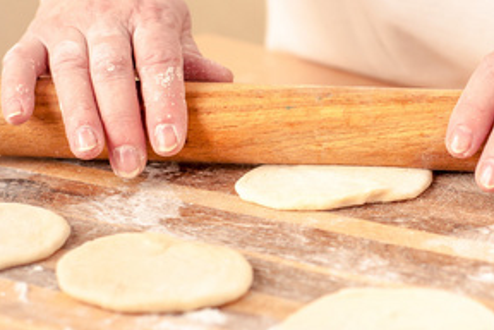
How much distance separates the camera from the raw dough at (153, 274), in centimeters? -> 65.0 centimeters
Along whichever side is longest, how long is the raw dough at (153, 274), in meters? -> 0.093 meters
